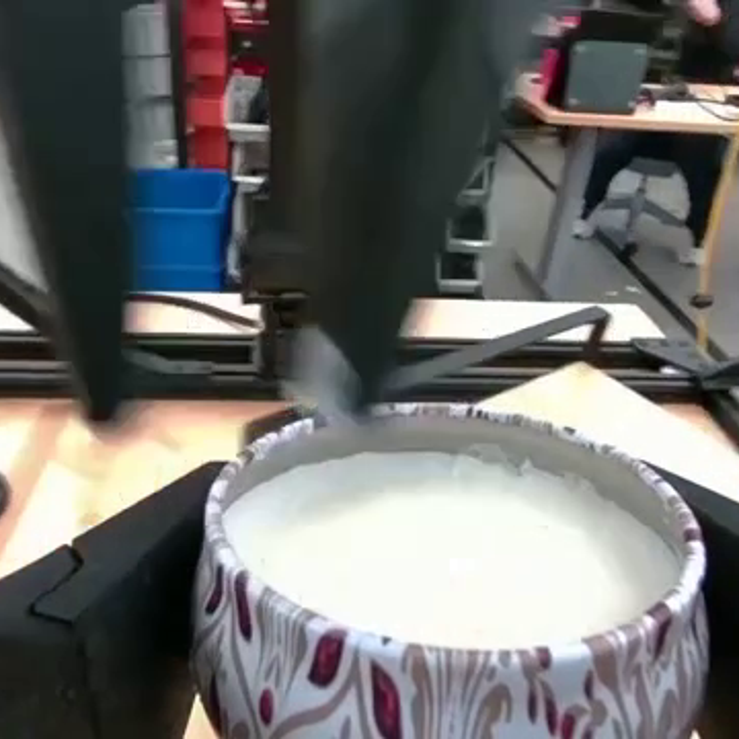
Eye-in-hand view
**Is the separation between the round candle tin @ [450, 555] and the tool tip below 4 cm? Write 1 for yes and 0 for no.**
1

